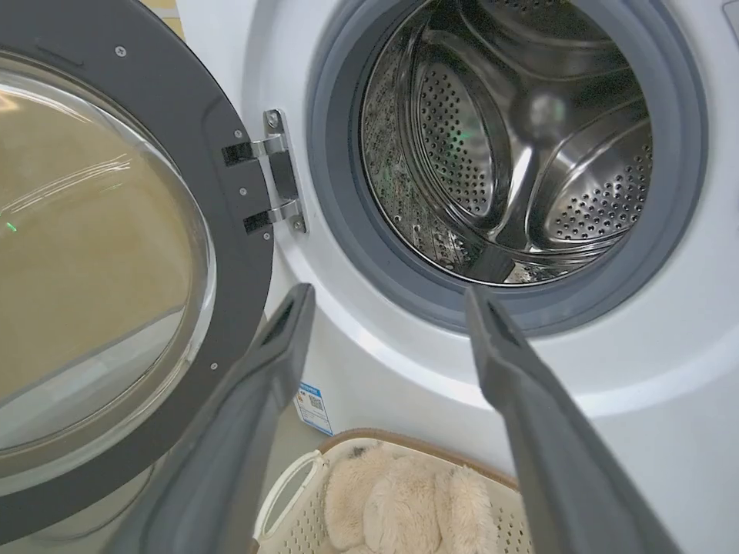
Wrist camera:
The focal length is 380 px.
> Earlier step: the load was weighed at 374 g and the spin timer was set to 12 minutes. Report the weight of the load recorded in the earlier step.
The load was recorded as weighing 374 g.
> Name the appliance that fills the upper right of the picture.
It is a front-loading washing machine.
> 20 inches: is the metal hinge at 282,172 farther than that from the camera?
No
> Depth-wise, the surface at 289,349 or the surface at 21,26: which comes first?
Of the surface at 289,349 and the surface at 21,26, nearest the camera position is the surface at 289,349.
> Is the surface at 441,225 farther from the camera than the surface at 102,312?
Yes
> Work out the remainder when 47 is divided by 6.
The remainder is 5, because 6 times 7 is 42.
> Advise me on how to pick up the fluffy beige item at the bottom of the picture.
Grip a thick fold of the soft material gently but firmly, and lift it straight up so it doesn't snag on the rim.
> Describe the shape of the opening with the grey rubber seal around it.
The opening is round.
